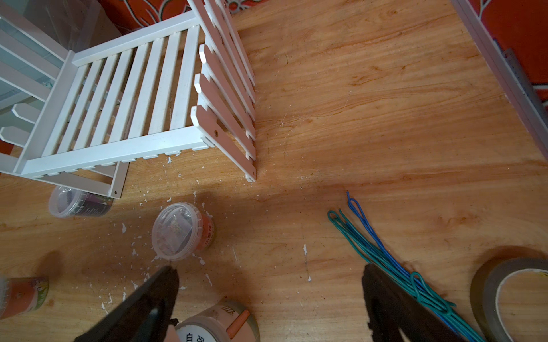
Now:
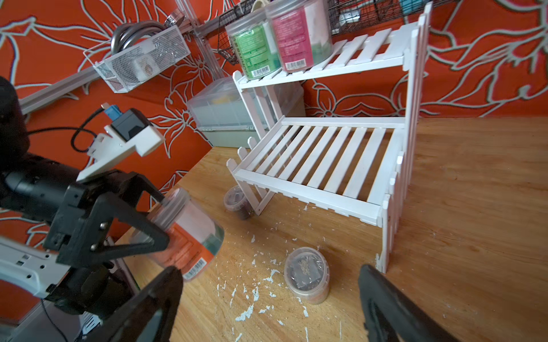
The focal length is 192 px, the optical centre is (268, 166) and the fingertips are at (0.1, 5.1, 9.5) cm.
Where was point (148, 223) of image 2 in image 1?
out of view
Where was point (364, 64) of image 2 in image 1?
out of view
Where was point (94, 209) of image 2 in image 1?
out of view
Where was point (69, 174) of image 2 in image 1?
out of view
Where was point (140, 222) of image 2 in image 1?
out of view
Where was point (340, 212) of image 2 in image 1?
[170, 153]
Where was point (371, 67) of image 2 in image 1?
out of view
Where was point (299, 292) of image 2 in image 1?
[176, 255]
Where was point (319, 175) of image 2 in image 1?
[139, 117]
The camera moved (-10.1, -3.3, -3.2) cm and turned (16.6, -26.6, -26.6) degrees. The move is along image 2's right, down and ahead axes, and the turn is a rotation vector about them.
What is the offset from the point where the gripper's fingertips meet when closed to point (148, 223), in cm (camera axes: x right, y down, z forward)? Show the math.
Match in image 1: out of view, so can't triangulate
Depth by eye ≈ 21.1 cm
Right of the camera ≈ -13.1 cm
Down from the camera ≈ 5.8 cm
Offset = (right, down, depth) − fingertips = (-13.1, 5.8, 21.1) − (0.1, 5.1, 9.5) = (-13.2, 0.7, 11.6) cm
Would closing now pinch that exact spot? no
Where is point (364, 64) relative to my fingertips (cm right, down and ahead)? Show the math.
Match in image 1: out of view, so can't triangulate
Depth by eye ≈ 23.1 cm
Right of the camera ≈ 11.6 cm
Down from the camera ≈ -11.5 cm
Offset = (right, down, depth) − fingertips = (11.6, -11.5, 23.1) − (0.1, 5.1, 9.5) = (11.5, -16.6, 13.6) cm
Would closing now pinch that exact spot? no
